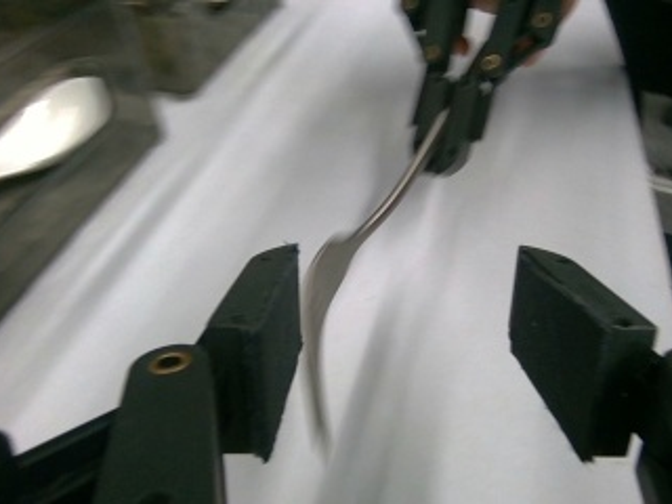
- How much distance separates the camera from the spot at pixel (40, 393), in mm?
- 164 mm
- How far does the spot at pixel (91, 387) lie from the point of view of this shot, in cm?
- 16.6 cm
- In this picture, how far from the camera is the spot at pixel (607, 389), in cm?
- 6.8 cm
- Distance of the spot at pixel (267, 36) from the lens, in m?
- 0.322 m
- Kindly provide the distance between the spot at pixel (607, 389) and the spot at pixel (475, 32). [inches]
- 12.8 in
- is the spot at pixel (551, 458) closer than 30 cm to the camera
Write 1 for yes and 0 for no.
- 1
